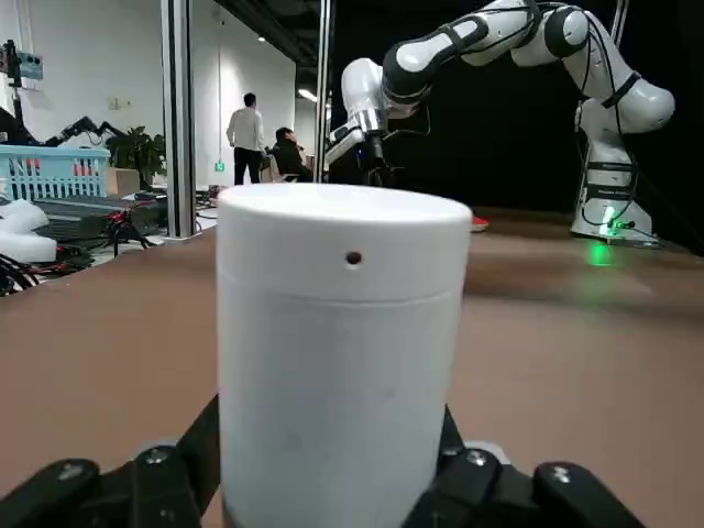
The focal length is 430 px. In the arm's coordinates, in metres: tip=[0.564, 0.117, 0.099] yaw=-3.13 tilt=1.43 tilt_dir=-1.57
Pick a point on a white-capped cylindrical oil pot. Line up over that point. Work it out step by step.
White-capped cylindrical oil pot: pixel (334, 329)
Spot straight below the gripper: below the picture
Gap right in the picture ~ 0.003 m
Gap up in the picture ~ -0.059 m (as if seen from straight overhead; perspective puts the point's pixel above the landing spot)
Picture right, in the arm's axes = (cos(yaw), sin(yaw)) = (cos(-3.13), sin(-3.13)) = (-1.000, -0.012)
Picture up, in the arm's axes = (-sin(yaw), cos(yaw)) = (0.012, -1.000)
Move = gap right * picture right + gap up * picture up = 0.003 * (-1.000, -0.012) + (-0.059) * (0.012, -1.000) = (-0.004, 0.059) m
Target = tip + move = (0.564, 0.117) + (-0.004, 0.059) = (0.560, 0.176) m
Length of the move = sqrt((-0.004)**2 + 0.059**2) = 0.059 m
Already lined up (within 0.02 m)? 0.059 >= 0.02, so no
